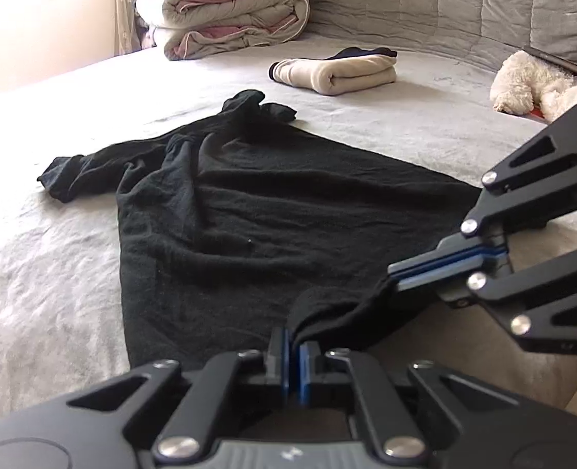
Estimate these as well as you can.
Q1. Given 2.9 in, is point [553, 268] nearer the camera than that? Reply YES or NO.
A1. NO

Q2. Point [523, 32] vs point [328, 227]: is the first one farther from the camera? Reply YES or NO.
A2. YES

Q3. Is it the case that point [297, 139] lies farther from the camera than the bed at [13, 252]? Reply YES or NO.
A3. YES

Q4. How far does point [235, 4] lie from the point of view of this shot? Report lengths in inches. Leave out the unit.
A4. 41.1

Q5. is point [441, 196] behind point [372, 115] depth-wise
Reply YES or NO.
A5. NO

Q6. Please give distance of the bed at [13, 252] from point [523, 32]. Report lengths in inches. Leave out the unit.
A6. 39.5

